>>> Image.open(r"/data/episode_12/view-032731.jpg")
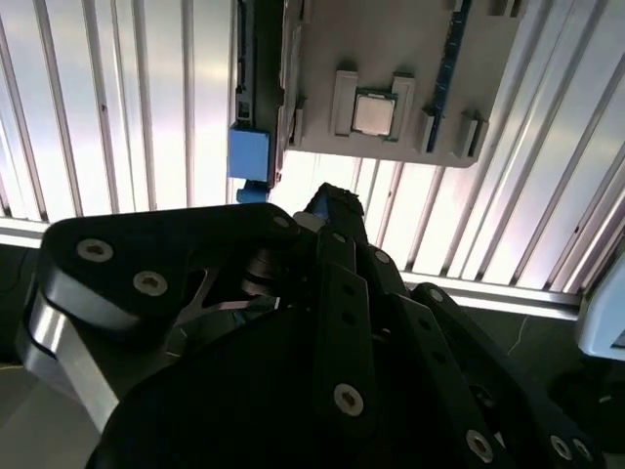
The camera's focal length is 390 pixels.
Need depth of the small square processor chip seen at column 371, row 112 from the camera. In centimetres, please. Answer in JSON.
{"answer_cm": 32.8}

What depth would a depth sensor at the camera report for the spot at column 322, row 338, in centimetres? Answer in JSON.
{"answer_cm": 7.5}

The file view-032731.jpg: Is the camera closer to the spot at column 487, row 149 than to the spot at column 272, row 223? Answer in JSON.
{"answer": false}

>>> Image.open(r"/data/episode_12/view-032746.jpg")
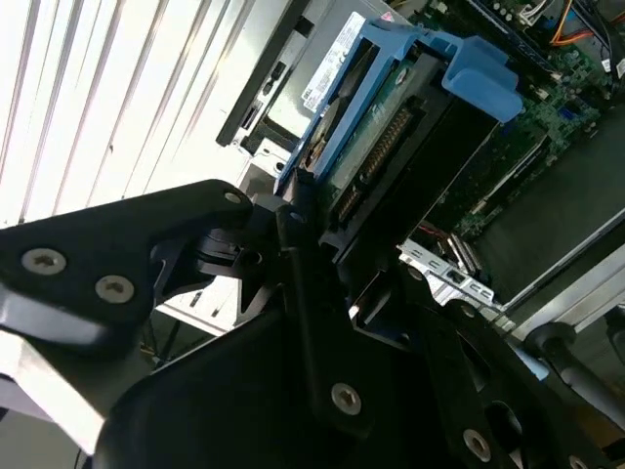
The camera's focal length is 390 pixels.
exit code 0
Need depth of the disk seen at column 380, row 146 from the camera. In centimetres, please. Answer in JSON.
{"answer_cm": 11.9}

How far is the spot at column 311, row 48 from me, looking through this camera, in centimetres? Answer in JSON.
{"answer_cm": 29.1}

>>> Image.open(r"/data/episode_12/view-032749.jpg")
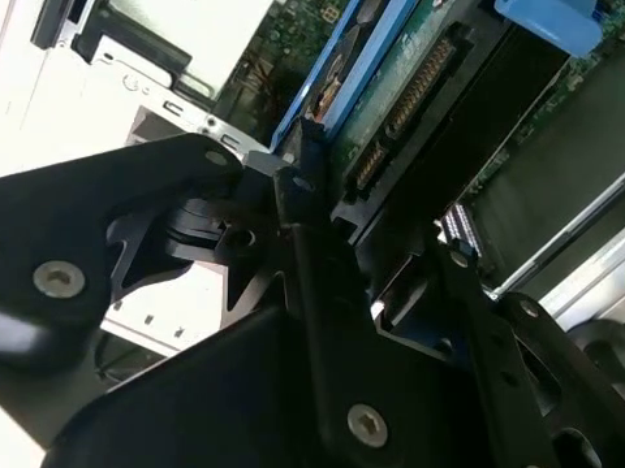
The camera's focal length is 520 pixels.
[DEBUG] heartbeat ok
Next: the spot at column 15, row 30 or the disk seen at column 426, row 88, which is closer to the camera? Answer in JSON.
{"answer": "disk seen at column 426, row 88"}

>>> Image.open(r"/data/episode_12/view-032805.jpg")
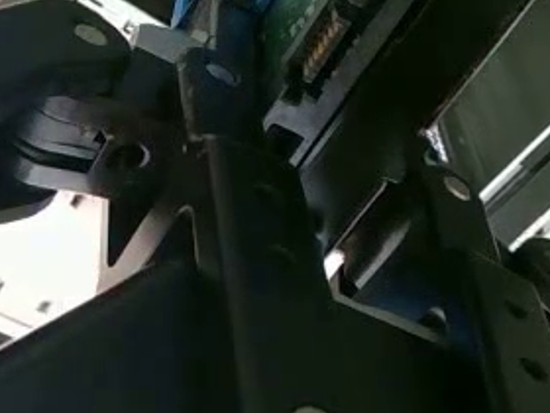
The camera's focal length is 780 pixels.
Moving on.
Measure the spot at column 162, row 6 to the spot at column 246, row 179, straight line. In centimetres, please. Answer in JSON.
{"answer_cm": 22.6}

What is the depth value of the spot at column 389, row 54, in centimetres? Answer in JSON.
{"answer_cm": 12.4}

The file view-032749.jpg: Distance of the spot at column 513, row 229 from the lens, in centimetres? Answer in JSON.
{"answer_cm": 39.7}

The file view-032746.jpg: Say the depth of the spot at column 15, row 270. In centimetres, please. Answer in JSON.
{"answer_cm": 6.4}

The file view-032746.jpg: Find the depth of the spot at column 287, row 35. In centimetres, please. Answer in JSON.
{"answer_cm": 27.8}

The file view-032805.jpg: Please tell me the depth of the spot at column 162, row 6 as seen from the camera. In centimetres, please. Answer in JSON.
{"answer_cm": 30.1}

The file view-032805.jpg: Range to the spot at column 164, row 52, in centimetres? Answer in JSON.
{"answer_cm": 12.4}

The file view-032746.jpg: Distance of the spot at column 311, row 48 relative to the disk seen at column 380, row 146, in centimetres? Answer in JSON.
{"answer_cm": 20.7}

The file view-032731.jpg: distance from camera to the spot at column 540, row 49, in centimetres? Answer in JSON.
{"answer_cm": 31.3}

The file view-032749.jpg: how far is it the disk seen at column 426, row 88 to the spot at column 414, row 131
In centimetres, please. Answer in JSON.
{"answer_cm": 1.0}

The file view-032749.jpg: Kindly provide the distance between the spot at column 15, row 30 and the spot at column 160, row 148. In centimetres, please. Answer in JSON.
{"answer_cm": 43.8}

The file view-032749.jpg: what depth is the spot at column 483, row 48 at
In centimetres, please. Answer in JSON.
{"answer_cm": 10.9}

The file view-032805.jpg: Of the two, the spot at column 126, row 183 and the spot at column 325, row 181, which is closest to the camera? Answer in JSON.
{"answer": "spot at column 126, row 183"}

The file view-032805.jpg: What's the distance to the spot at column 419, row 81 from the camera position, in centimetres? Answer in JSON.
{"answer_cm": 12.6}

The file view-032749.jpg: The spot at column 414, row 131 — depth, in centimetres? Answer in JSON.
{"answer_cm": 12.1}

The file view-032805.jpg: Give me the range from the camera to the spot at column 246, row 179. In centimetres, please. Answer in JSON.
{"answer_cm": 9.2}

